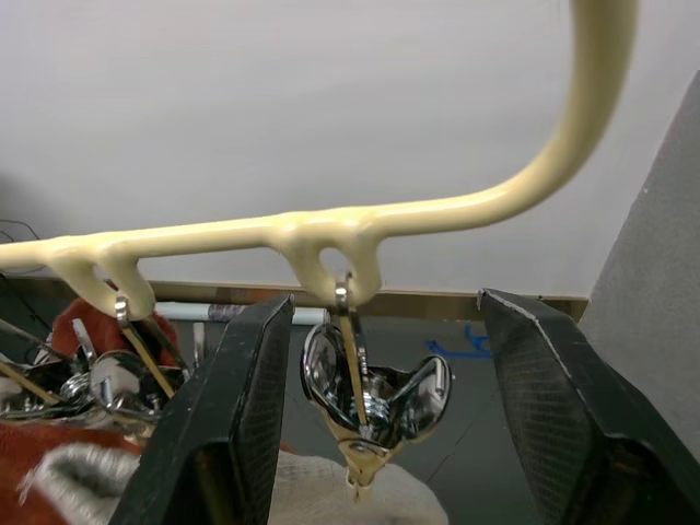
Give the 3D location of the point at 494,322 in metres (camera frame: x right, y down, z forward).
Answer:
(0.033, 0.014, 0.098)

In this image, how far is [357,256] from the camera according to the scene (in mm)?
101

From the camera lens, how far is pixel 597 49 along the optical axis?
0.070 metres

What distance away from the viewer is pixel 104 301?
0.409ft

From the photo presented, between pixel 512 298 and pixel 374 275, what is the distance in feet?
0.107

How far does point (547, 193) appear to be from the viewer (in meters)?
0.090

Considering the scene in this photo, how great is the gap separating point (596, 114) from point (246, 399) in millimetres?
80

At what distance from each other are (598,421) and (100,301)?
12.7cm

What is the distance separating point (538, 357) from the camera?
76 millimetres

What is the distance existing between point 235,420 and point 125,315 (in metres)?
0.081

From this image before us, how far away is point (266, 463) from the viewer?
74 millimetres

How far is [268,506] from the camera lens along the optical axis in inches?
2.98

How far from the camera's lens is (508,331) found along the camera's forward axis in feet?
0.299

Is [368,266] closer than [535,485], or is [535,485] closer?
[535,485]

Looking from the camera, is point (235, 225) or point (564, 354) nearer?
point (564, 354)

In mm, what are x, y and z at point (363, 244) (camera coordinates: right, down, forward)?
(3, -4, 99)
